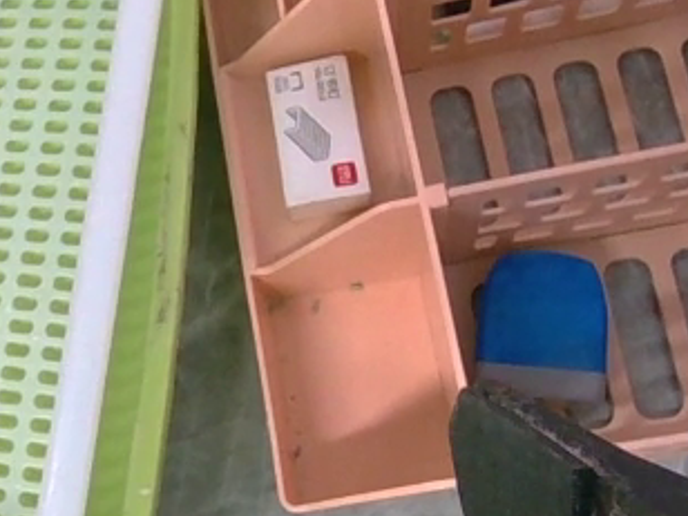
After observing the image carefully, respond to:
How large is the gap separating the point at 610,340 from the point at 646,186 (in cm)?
6.7

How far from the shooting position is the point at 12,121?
402 mm

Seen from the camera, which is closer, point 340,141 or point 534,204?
point 534,204

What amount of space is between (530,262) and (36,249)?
0.192 metres

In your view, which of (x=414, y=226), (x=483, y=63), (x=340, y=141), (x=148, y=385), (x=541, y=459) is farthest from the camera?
(x=483, y=63)

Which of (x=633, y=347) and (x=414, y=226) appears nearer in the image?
(x=414, y=226)

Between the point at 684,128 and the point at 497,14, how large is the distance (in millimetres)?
83

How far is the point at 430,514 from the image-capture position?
36.0 centimetres

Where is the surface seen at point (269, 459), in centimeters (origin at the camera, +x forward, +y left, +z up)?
(36.9, 3.0, -7.7)

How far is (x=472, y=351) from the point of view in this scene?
1.191 feet

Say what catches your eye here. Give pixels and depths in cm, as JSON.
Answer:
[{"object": "orange slotted desk organiser", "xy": [356, 351], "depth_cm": 37.1}, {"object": "basket", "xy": [121, 197], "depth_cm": 28.2}]

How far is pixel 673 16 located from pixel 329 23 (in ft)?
0.463

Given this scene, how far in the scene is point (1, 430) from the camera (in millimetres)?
367

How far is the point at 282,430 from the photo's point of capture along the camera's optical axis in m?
0.341

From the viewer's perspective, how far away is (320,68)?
1.177ft

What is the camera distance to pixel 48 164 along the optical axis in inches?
15.55

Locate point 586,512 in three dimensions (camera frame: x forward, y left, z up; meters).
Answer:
(0.101, -0.024, -0.026)

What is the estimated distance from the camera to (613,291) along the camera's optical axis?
372 millimetres
